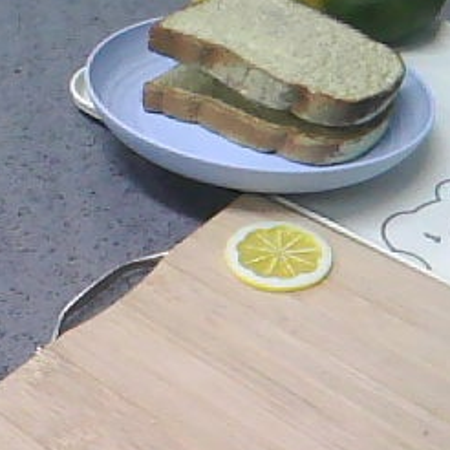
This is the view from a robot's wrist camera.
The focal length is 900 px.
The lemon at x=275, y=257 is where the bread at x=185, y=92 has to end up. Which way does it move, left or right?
Right

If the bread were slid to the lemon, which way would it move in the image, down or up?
Down

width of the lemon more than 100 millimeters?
No

